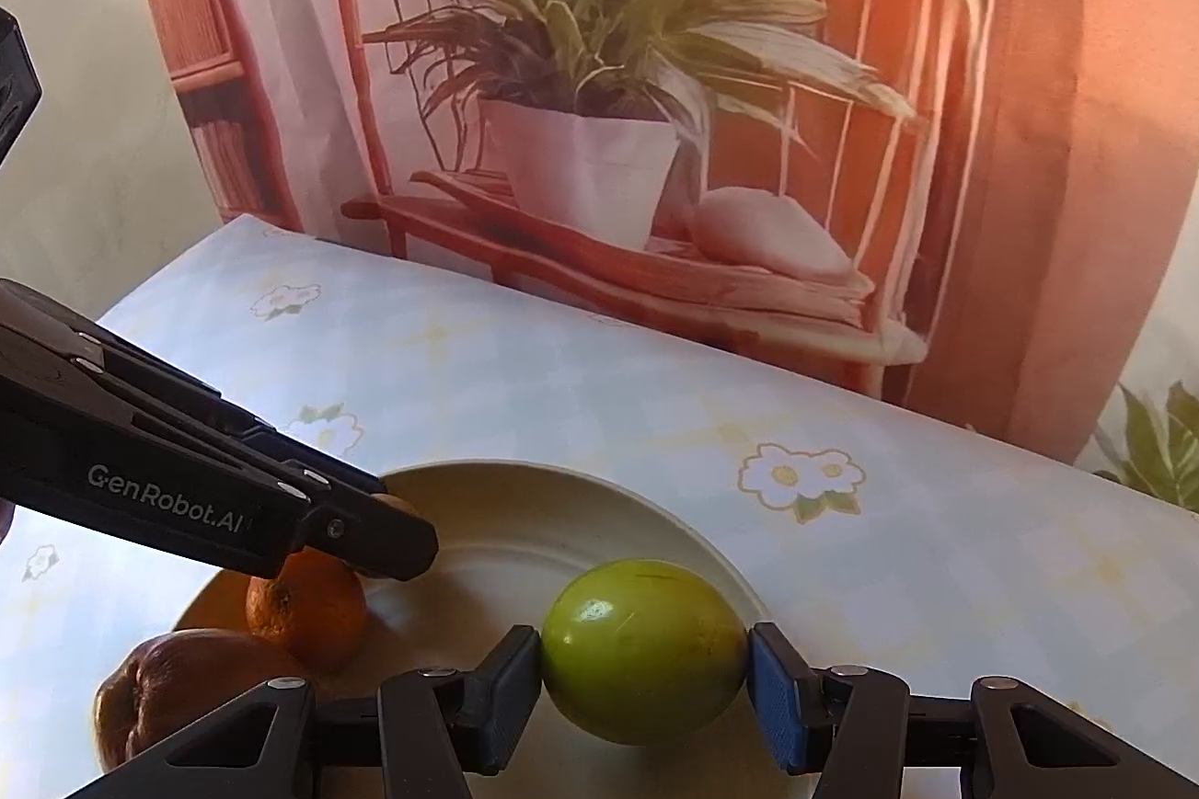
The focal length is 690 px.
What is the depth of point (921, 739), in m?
0.08
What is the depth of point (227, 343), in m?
0.33
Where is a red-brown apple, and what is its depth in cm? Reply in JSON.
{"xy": [184, 692], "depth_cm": 12.9}
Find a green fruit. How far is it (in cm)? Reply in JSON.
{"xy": [646, 651], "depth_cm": 12.6}
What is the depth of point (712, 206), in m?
0.35
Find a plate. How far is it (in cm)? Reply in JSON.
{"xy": [529, 481], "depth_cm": 21.3}
